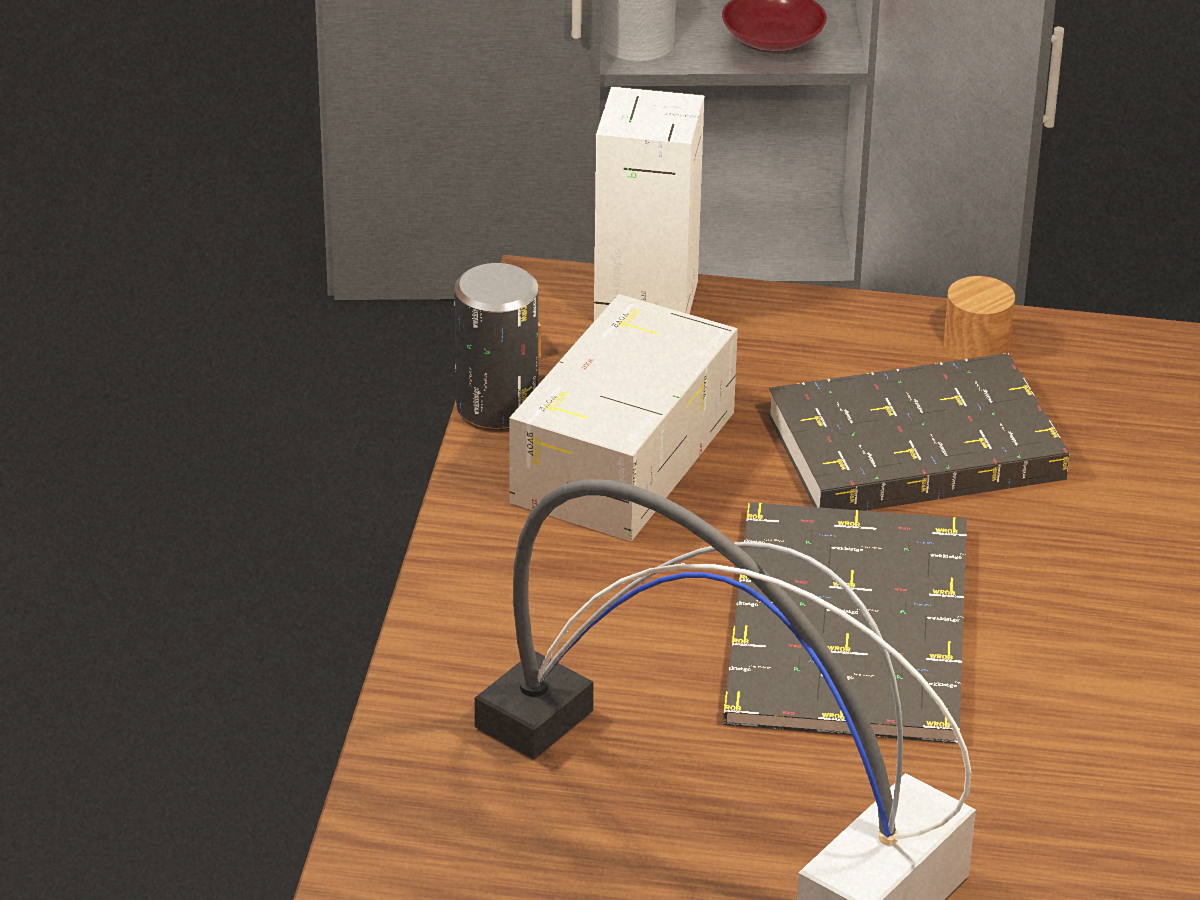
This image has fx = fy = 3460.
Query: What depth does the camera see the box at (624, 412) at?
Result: 2.7 m
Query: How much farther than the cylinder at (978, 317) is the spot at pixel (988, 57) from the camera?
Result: 1.0 m
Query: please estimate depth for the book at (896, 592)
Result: 2.6 m
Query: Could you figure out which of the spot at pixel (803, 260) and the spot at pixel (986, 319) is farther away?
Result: The spot at pixel (803, 260)
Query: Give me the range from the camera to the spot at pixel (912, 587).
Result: 2.6 m
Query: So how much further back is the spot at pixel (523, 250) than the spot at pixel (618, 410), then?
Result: 1.5 m
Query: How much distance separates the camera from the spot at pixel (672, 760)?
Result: 2.5 m
